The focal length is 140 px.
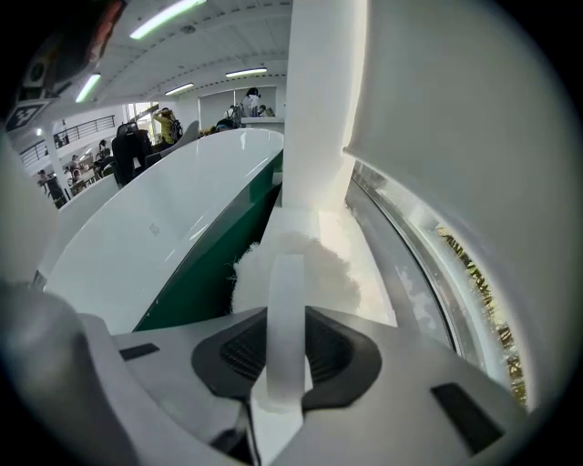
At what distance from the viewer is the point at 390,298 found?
22.2 centimetres

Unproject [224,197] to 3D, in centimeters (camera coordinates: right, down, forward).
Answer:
(-12.9, -7.7, 24.3)

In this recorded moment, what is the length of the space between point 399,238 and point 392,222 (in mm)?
67

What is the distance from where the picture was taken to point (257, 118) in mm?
885

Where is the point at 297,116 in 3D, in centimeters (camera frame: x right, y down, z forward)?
(1.2, -29.1, 26.8)

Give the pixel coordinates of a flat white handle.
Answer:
(285, 322)

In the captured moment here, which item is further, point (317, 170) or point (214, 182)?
point (214, 182)

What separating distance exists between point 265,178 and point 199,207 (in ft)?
1.602

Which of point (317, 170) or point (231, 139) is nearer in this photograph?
point (317, 170)

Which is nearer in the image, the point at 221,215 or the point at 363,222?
the point at 221,215

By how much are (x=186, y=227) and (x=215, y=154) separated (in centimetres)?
41.9

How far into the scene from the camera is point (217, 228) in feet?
0.730

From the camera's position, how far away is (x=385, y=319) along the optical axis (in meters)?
0.197

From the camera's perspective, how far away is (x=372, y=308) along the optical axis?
21.2cm

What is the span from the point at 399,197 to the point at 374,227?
194 mm

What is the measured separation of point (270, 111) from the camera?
34.95 inches

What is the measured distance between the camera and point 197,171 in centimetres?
60.9

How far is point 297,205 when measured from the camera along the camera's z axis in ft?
1.342
